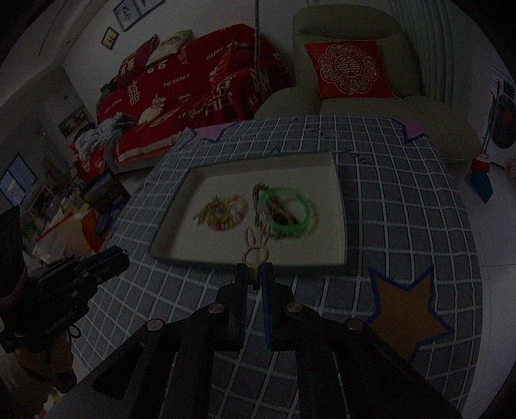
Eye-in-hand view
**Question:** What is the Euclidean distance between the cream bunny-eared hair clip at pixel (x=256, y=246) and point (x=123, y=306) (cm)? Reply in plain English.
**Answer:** ~30.1 cm

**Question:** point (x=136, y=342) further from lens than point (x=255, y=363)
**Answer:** No.

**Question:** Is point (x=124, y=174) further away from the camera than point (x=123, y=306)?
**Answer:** Yes.

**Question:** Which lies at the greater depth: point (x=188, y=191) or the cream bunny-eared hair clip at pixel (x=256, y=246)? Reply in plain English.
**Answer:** Point (x=188, y=191) sits farther back.

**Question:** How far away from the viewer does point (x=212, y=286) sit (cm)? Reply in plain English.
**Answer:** Depth: 25.7 cm.

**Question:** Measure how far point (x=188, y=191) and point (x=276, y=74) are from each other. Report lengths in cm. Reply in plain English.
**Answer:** I get 120.4 cm.

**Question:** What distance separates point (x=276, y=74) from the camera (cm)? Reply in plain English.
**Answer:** It's roughly 108.4 cm from the lens.

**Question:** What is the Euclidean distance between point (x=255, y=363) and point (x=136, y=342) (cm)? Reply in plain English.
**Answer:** I'd say 18.1 cm.

